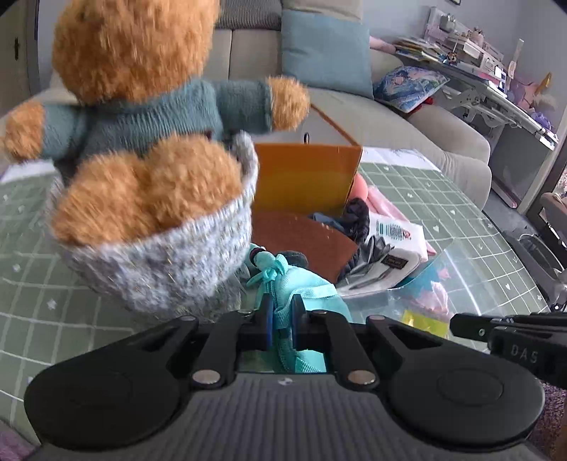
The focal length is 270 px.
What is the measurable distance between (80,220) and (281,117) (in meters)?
0.134

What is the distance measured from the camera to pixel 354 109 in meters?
0.786

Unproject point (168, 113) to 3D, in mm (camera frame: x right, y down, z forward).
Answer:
(-63, -67, 123)

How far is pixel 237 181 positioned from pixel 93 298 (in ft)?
0.760

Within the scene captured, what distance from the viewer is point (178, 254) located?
0.103m

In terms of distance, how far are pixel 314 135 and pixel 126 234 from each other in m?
0.398

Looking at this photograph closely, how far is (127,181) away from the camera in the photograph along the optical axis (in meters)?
0.092

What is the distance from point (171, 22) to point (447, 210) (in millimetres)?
528

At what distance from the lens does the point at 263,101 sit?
0.154 meters

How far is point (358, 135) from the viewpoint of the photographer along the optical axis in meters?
0.672

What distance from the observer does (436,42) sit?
1.104 metres

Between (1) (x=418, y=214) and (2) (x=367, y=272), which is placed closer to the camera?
(2) (x=367, y=272)

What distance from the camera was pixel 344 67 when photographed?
0.957 metres

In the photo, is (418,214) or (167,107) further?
(418,214)

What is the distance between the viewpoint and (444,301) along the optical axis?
9.91 inches

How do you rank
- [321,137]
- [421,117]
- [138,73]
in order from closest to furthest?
[138,73] < [321,137] < [421,117]

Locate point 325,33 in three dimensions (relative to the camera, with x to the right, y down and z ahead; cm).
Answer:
(18.1, -89.9, 90.1)

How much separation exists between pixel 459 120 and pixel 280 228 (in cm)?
108.2

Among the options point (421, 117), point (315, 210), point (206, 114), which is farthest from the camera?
point (421, 117)

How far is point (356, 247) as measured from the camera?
275 mm

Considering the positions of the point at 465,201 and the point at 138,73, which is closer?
the point at 138,73

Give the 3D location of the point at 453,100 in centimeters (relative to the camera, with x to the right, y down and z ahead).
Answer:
(92.9, -74.7, 108.8)

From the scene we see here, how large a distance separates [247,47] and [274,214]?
1065mm
